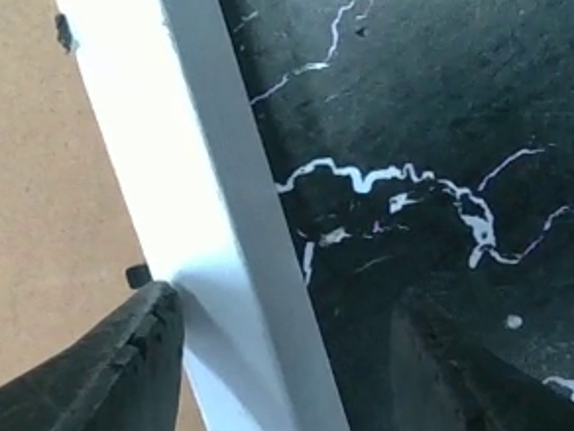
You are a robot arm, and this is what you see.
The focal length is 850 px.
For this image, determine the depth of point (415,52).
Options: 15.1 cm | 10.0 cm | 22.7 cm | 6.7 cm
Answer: 15.1 cm
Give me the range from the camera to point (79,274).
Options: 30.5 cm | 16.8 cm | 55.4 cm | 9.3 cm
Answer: 16.8 cm
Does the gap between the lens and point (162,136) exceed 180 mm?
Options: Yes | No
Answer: No
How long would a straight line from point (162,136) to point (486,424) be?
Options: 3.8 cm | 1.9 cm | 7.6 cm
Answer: 7.6 cm
